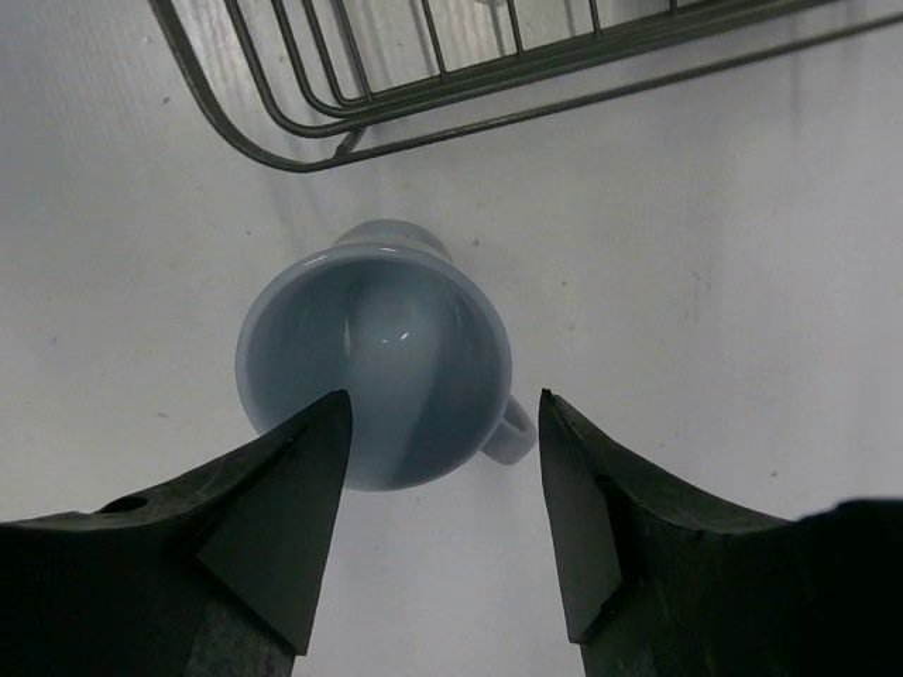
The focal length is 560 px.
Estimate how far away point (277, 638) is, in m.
0.09
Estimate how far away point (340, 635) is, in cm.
34.1
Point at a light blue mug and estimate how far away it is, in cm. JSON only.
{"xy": [374, 318], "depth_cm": 24.1}
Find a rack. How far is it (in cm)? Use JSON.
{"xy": [462, 50], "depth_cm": 22.6}
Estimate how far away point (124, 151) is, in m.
0.23
